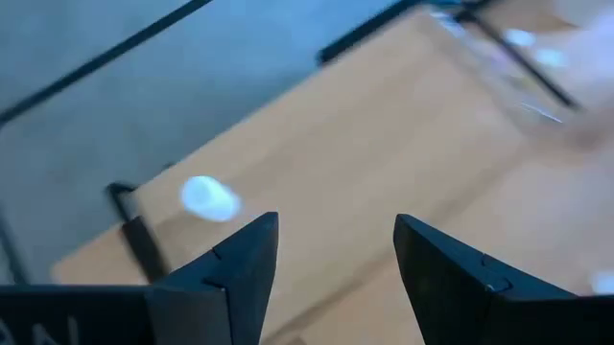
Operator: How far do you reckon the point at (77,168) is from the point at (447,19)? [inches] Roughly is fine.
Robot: 64 in
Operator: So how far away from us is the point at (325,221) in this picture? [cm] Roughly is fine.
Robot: 31 cm
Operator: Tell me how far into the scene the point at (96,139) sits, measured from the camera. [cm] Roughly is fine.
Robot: 145 cm
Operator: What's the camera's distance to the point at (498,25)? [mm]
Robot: 528 mm
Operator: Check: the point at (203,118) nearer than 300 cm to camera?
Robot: yes
